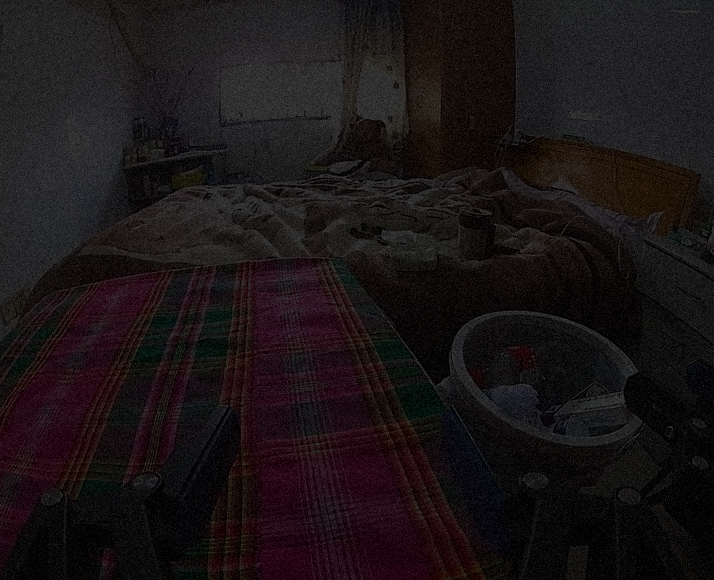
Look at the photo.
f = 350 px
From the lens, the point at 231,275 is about 0.52 m away.
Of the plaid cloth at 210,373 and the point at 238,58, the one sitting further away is the point at 238,58.
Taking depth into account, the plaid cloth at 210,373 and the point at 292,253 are 0.49 m apart.
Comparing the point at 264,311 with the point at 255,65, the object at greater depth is the point at 255,65.
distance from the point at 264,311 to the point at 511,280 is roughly 0.56 m
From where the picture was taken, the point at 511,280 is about 0.74 m away.
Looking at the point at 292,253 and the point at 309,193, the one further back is the point at 309,193.
